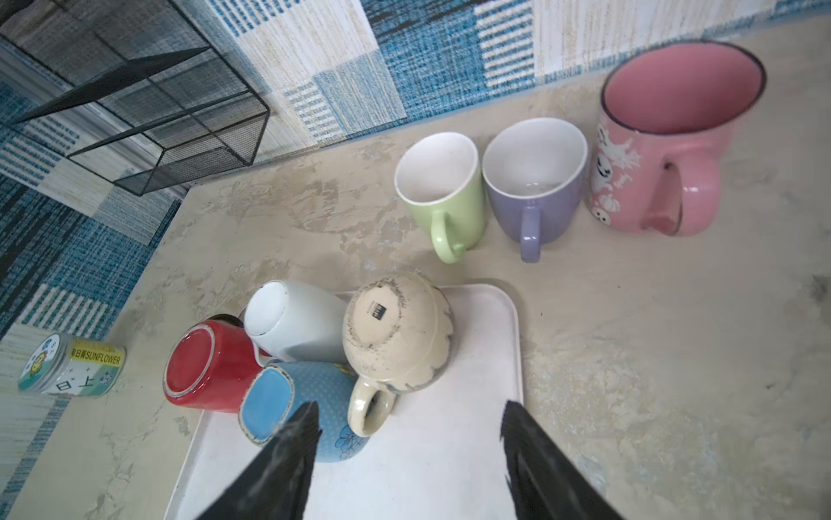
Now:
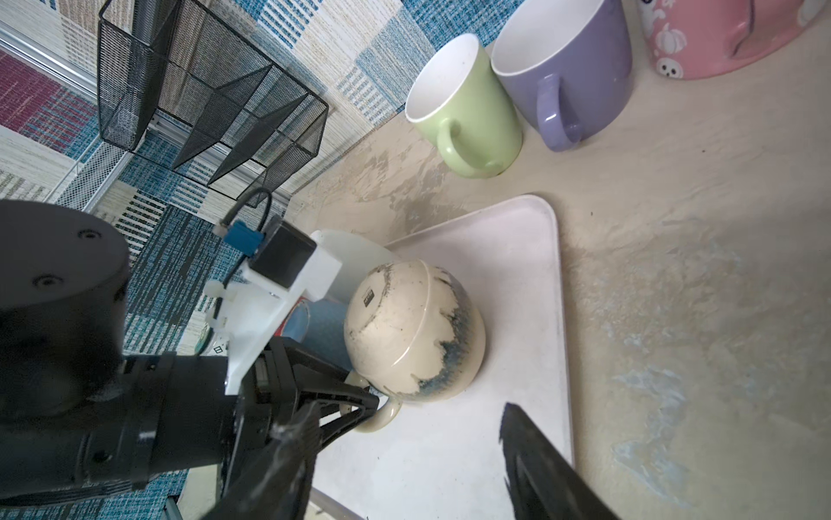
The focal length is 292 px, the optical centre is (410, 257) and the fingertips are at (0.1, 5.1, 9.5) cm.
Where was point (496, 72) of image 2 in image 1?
[488, 183]
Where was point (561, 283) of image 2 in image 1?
[521, 370]
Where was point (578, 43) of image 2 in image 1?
[560, 192]
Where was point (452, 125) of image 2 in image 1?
[445, 217]
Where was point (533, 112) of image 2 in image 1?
[514, 226]
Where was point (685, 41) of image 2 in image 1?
[619, 209]
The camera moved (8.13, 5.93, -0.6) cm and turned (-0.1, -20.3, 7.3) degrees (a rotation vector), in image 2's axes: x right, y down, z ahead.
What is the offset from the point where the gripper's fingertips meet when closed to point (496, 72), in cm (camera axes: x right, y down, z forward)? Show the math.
In image 1: (488, 183)
Lens distortion: small
Without the rotation = (488, 183) rotated by (0.1, 20.3, -7.3) degrees = (603, 151)
Shift in x = 603 - 496 = 107 px
Pixels from centre = 603 - 410 = 193 px
Depth = (focal length * move right - pixels from centre * move ahead) / shift = (292 * 8.13 - 193 * (-0.6)) / 107 = (2373.96 - (-115.8)) / 107 = 2489.76 / 107 = 23.3 cm
Right of the camera: about 6.9 cm
Down from the camera: about -13.8 cm
From the fingertips = (right, down, depth) - fingertips = (6.9, -13.8, 23.3) - (0.1, 5.1, 9.5) = (6.8, -18.9, 13.8) cm
Between the fingers? no
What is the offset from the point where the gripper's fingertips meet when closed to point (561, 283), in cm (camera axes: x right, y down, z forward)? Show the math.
In image 1: (521, 370)
Lens distortion: small
Without the rotation = (521, 370) rotated by (0.1, 20.3, -7.3) degrees = (683, 371)
Shift in x = 683 - 561 = 122 px
Pixels from centre = 683 - 410 = 273 px
Depth = (focal length * move right - pixels from centre * move ahead) / shift = (292 * 8.13 - 273 * (-0.6)) / 122 = (2373.96 - (-163.8)) / 122 = 2537.76 / 122 = 20.8 cm
Right of the camera = (x - centre x) * depth / focal length = (561 - 410) * 20.8 / 292 = 10.8 cm
Down from the camera = (y - centre y) * depth / focal length = (283 - 257) * 20.8 / 292 = 1.9 cm
From the fingertips = (right, down, depth) - fingertips = (10.8, 1.9, 20.8) - (0.1, 5.1, 9.5) = (10.7, -3.2, 11.3) cm
Between the fingers? no
